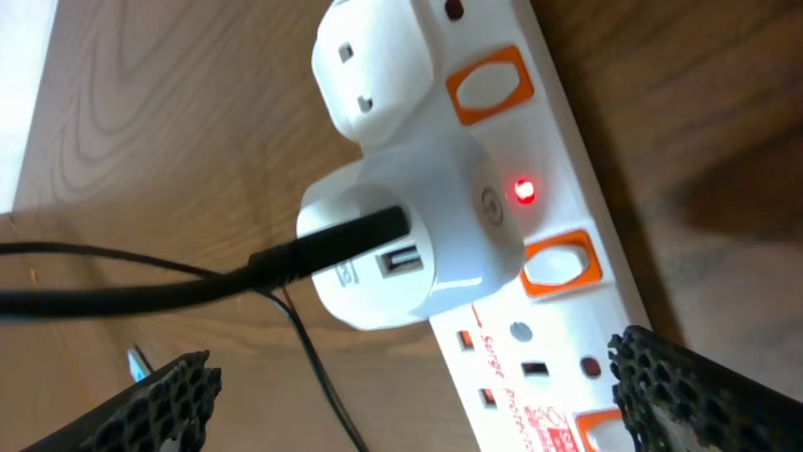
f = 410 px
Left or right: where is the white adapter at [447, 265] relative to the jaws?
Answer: right
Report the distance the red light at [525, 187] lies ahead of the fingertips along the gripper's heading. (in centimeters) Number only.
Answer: 3.7
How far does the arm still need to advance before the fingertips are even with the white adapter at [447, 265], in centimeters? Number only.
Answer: 1.2
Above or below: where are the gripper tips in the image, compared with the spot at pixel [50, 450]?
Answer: Above
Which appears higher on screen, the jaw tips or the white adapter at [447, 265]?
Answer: The white adapter at [447, 265]
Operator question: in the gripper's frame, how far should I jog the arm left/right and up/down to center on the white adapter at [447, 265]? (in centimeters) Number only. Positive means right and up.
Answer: 1.2, 2.2
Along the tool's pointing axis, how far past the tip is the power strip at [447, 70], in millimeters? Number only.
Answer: 53
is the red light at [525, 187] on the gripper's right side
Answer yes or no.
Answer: Yes
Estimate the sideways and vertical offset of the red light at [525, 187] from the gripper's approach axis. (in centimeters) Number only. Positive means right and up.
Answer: 3.6, 3.3
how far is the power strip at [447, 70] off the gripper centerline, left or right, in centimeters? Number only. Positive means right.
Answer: 1.4
